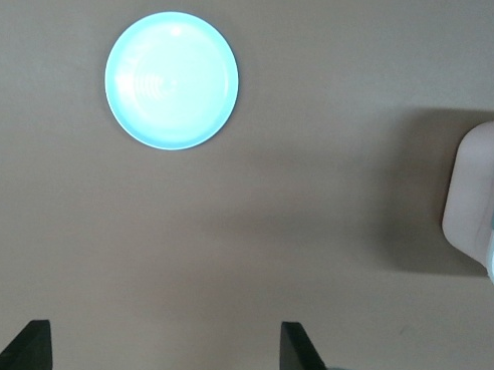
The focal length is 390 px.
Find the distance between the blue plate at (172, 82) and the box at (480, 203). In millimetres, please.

439

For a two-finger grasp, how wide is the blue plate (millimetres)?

186

